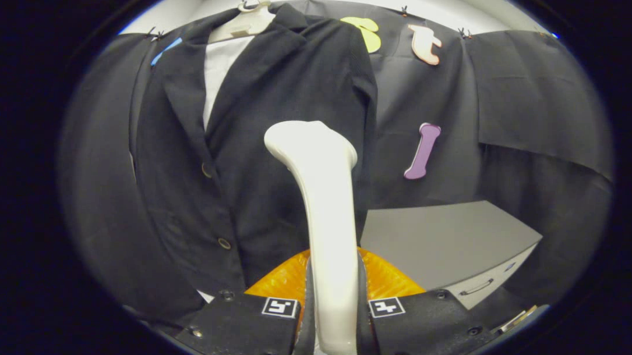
the grey cabinet near (444, 241) / the dark jacket near (251, 137) distance = 424 millimetres
depth of the white shirt near (219, 67) = 191 millimetres
Euclidean the white shirt near (219, 67)–the garment steamer near (324, 206) = 256 millimetres
the garment steamer near (324, 206)-to-dark jacket near (251, 137) depth gap = 95 millimetres
camera-to-spot at (219, 85) distance = 195 millimetres
sensor-to-spot at (311, 105) distance = 211 millimetres
